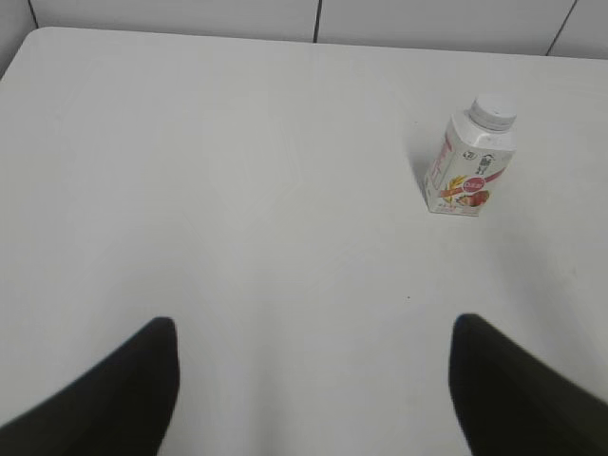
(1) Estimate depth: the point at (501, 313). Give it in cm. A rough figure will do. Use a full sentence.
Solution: Relative to the camera, the point at (501, 313) sits at a depth of 41 cm.
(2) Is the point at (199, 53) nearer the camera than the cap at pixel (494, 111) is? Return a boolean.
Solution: false
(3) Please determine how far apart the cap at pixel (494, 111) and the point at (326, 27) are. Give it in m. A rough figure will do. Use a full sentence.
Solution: From the cap at pixel (494, 111) to the point at (326, 27) it is 0.36 m.
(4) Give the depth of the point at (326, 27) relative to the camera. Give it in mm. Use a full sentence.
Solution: Measured from the camera, the point at (326, 27) is 699 mm away.
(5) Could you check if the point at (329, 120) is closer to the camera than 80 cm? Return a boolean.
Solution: true
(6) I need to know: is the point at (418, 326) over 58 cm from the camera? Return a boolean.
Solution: false
